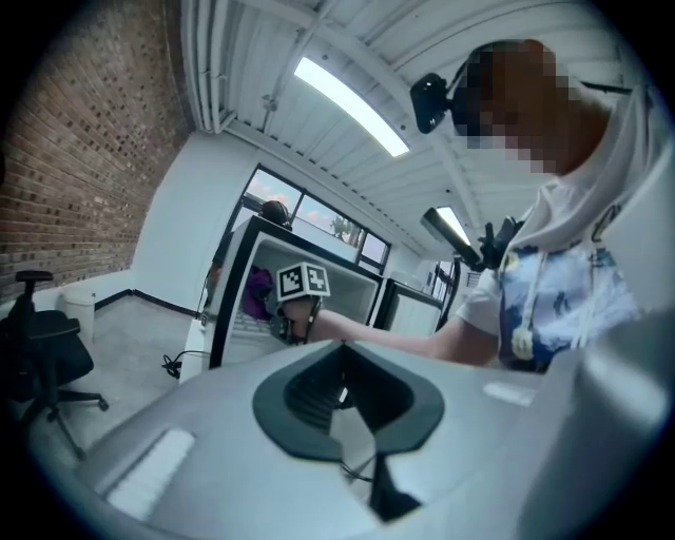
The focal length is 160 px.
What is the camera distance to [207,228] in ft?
6.001

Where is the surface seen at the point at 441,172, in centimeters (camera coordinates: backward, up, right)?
(-164.0, 115.9, 127.4)

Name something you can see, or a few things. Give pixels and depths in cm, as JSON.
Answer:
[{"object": "cloth", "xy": [256, 290], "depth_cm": 34.8}]

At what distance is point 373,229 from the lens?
351.4 cm

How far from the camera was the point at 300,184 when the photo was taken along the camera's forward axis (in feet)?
8.413

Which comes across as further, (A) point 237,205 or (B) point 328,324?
(A) point 237,205

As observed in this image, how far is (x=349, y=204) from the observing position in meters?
2.961

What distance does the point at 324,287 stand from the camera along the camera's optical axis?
0.320 meters

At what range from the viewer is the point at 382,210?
3152 mm

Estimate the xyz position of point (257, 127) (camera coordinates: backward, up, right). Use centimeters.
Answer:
(-171.6, 198.7, -118.9)

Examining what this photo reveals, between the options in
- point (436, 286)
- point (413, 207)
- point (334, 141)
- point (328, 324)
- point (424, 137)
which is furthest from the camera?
point (436, 286)

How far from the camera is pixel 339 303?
54.0 centimetres

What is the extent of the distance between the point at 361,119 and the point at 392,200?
1.833 meters

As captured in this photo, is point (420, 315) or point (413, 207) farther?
point (413, 207)

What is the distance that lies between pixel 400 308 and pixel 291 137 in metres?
2.531

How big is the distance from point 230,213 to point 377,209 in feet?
8.798

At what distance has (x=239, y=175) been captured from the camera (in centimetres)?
194.6

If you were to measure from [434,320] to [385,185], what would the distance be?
7.613ft
